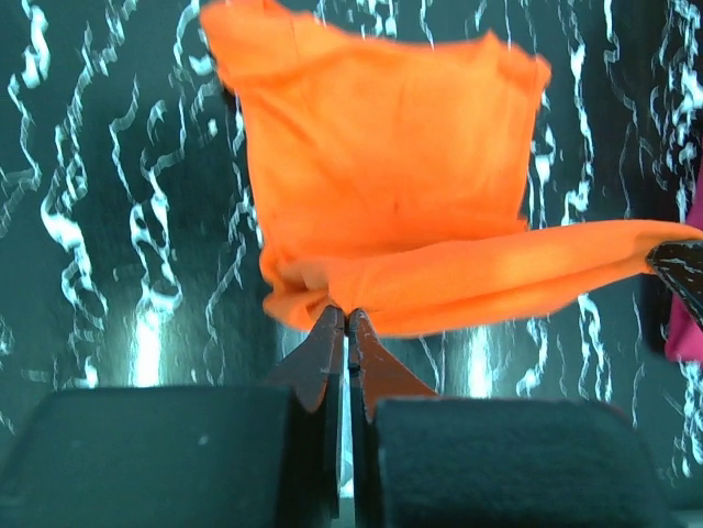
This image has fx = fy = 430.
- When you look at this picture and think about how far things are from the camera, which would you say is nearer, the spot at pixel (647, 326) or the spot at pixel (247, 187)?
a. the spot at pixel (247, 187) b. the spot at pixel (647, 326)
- a
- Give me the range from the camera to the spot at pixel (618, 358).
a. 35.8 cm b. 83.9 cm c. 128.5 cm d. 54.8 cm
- a
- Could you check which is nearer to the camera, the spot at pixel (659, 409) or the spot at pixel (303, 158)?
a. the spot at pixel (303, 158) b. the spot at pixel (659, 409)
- a
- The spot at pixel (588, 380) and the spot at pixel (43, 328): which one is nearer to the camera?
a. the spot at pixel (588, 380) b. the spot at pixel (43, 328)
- b
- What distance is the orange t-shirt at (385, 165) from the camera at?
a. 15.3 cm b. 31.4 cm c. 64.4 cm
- b
